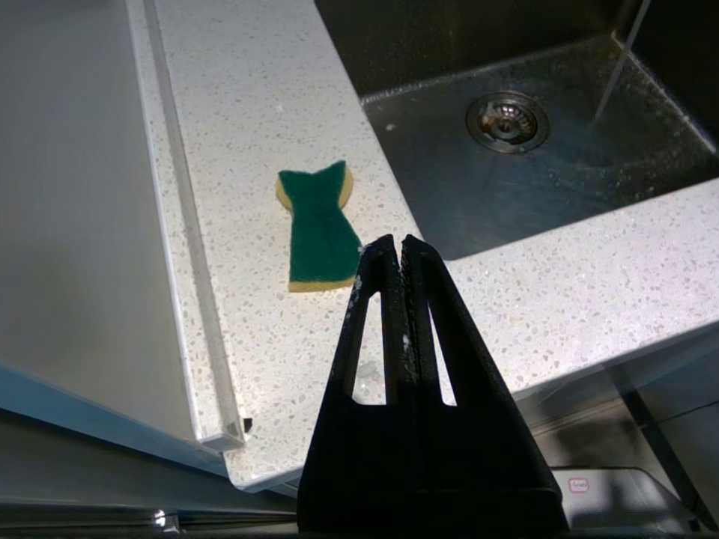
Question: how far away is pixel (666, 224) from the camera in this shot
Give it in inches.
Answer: approx. 14.4 inches

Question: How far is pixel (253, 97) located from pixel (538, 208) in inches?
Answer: approx. 15.5 inches

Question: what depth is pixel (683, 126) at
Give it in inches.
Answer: approx. 27.2 inches

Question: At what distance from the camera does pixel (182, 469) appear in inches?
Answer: approx. 10.6 inches

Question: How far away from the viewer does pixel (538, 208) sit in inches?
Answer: approx. 25.2 inches

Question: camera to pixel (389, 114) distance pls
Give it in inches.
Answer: approx. 28.3 inches

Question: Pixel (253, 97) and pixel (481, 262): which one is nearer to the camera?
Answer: pixel (481, 262)

